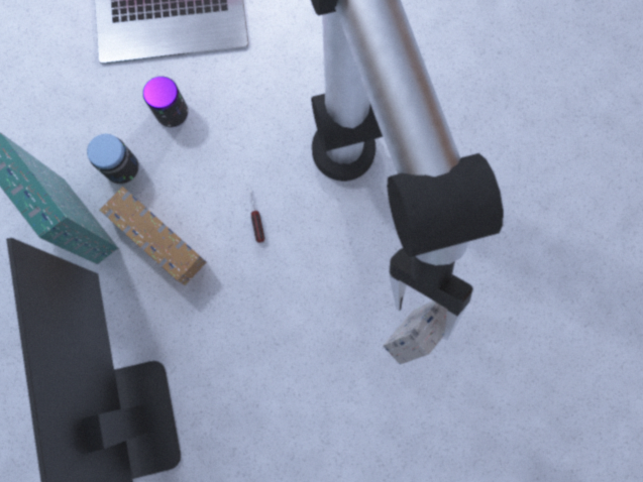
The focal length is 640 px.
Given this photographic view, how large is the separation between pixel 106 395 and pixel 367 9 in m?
0.823

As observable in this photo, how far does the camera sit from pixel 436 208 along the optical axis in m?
0.756

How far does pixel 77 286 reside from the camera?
3.781ft

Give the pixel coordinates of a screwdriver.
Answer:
(256, 223)

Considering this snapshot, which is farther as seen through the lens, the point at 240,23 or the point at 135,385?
the point at 240,23

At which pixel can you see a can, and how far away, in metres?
(166, 101), 1.323 metres

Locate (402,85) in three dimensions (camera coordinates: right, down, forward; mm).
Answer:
(99, -190, 778)

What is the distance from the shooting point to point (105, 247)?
132.0 cm

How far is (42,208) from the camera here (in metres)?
1.095

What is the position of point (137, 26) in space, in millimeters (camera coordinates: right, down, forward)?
(-417, -488, 1461)

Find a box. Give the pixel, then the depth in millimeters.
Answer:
(45, 200), 1097 millimeters

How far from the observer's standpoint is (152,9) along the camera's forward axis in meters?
1.469

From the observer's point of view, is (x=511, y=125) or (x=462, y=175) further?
(x=511, y=125)

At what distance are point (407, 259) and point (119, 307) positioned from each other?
0.700 metres

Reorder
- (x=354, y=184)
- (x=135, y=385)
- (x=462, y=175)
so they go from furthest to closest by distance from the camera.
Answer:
(x=354, y=184), (x=135, y=385), (x=462, y=175)

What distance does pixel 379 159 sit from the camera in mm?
1416

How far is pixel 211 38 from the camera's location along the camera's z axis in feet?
4.778

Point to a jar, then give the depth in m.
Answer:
[112, 158], 1.291 m

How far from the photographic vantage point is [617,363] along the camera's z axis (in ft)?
4.373

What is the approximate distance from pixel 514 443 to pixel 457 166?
76.3cm

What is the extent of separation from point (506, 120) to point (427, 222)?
0.778 metres
